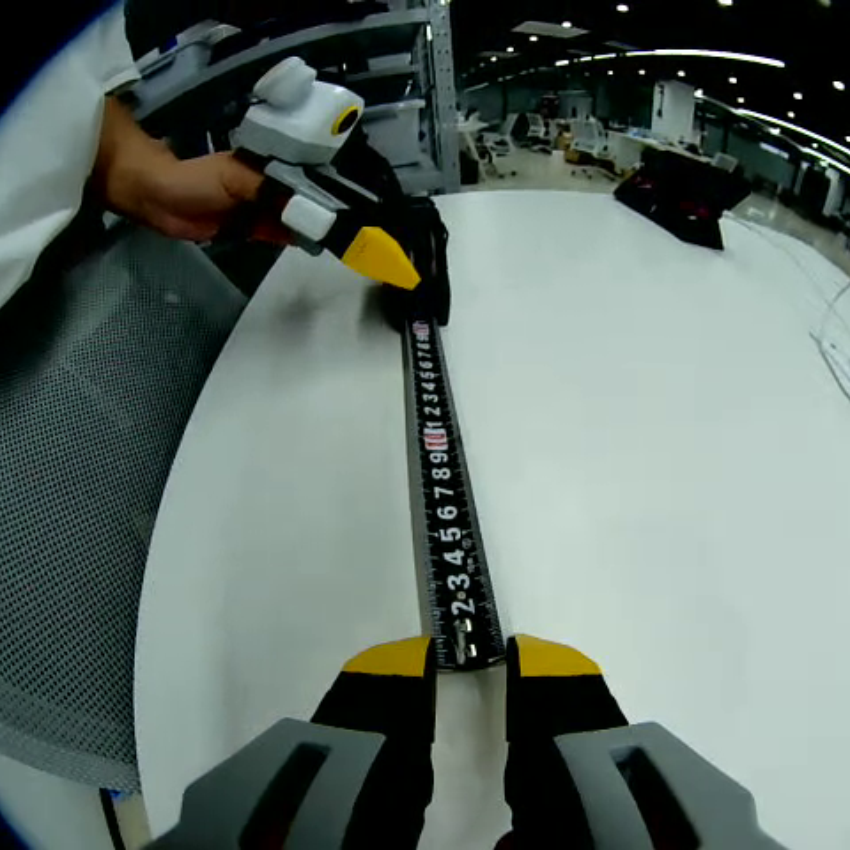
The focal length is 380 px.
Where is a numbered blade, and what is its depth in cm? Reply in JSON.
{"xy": [450, 540], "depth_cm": 14.2}
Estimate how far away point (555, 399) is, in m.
0.20
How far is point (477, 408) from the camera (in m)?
0.20
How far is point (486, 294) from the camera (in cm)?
26.8
